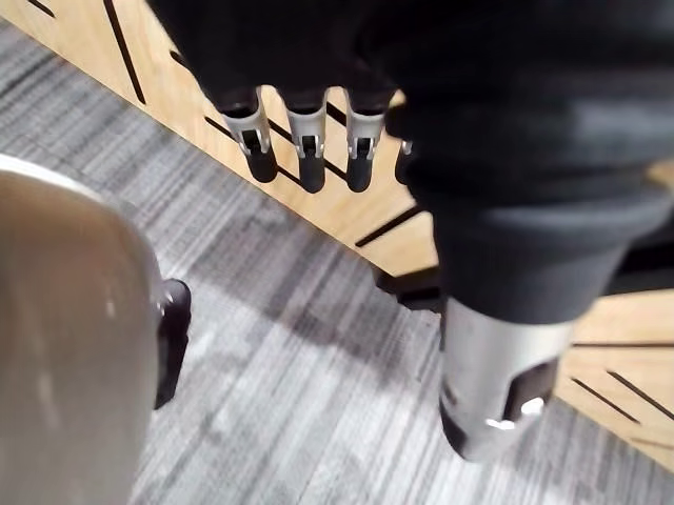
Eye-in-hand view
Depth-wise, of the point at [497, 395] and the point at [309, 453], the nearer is the point at [497, 395].
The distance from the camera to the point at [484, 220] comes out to 6.1 cm.
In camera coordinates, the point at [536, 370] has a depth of 7.6 cm.
